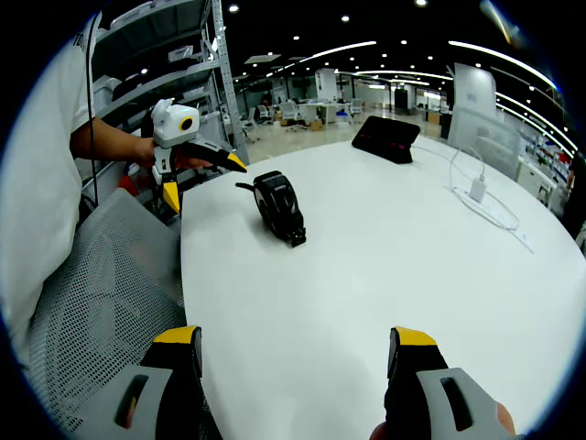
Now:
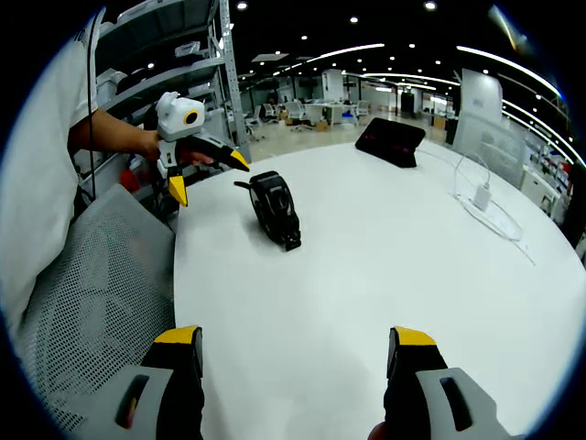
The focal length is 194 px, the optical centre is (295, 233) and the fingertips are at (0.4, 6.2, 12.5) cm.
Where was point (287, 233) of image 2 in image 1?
[293, 230]
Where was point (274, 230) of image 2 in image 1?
[279, 228]
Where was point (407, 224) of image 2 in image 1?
[407, 218]
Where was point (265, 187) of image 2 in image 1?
[269, 186]
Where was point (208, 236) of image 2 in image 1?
[212, 237]
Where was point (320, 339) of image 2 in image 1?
[321, 339]
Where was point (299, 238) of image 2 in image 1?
[304, 235]
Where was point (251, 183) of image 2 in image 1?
[255, 183]
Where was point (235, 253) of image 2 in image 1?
[239, 252]
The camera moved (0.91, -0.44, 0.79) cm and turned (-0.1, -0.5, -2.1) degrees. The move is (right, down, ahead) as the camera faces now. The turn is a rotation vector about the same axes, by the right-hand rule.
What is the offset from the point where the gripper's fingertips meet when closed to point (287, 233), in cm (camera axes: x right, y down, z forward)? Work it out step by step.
Match in image 1: (293, 230)
Lens distortion: small
Without the rotation = (293, 230) rotated by (0.1, 0.5, 2.1) degrees = (295, 230)
Parallax in x = 295 − 287 = 8 px, too small to triangulate
Depth ≈ 26.0 cm
Right of the camera = (x − centre x) × depth ÷ focal length = (287 − 295) × 26.0 ÷ 194 = -1.1 cm
Down from the camera = (y − centre y) × depth ÷ focal length = (233 − 233) × 26.0 ÷ 194 = 0.0 cm
Offset = (right, down, depth) − fingertips = (-1.1, 0.0, 26.0) − (0.4, 6.2, 12.5) = (-1.5, -6.2, 13.5) cm
Between the fingers? no
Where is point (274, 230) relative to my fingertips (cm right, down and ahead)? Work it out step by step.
Match in image 1: (279, 228)
Lens distortion: small
Without the rotation = (279, 228) rotated by (0.1, 0.5, 2.1) degrees = (281, 227)
Parallax in x = 281 − 274 = 7 px, too small to triangulate
Depth ≈ 25.8 cm
Right of the camera = (x − centre x) × depth ÷ focal length = (274 − 295) × 25.8 ÷ 194 = -2.8 cm
Down from the camera = (y − centre y) × depth ÷ focal length = (230 − 233) × 25.8 ÷ 194 = -0.4 cm
Offset = (right, down, depth) − fingertips = (-2.8, -0.4, 25.8) − (0.4, 6.2, 12.5) = (-3.2, -6.6, 13.3) cm
Between the fingers? no
